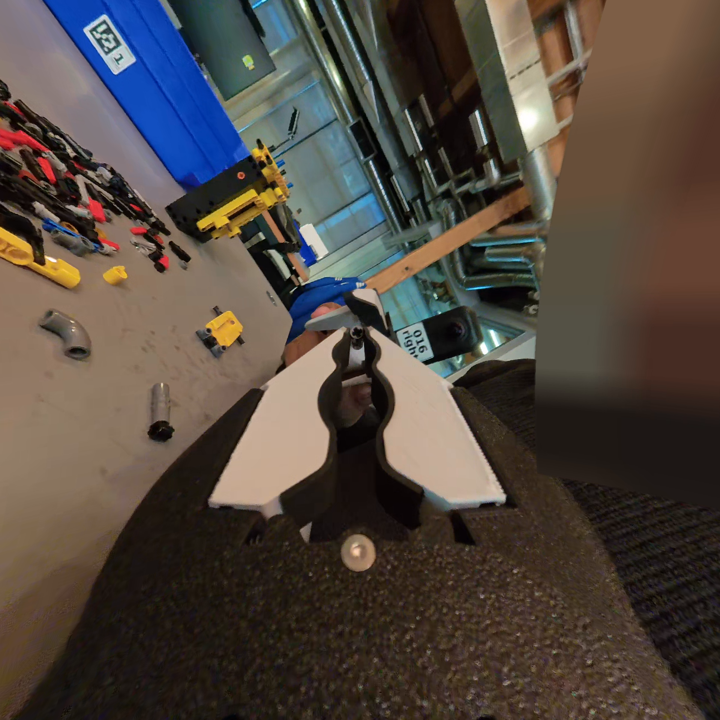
Input: I want to know how far the table located at column 97, row 448 is from the point at column 12, row 320.
1: 0.055 m
2: 0.038 m
Output: 1: 0.055 m
Input: Would you say the point at column 12, row 320 sits under 0.2 m away from the camera?
1: Yes
2: No
Output: 1: Yes
Input: Looking at this photo, what's the depth of the table located at column 97, row 448?
1: 0.164 m
2: 0.076 m
3: 0.112 m
Output: 3: 0.112 m
Input: i need the depth for the point at column 350, row 312
1: 0.218 m
2: 0.102 m
Output: 1: 0.218 m
Input: Work out how far the point at column 105, row 344 is from the camera's viewpoint.
1: 0.237 m
2: 0.142 m
Output: 2: 0.142 m
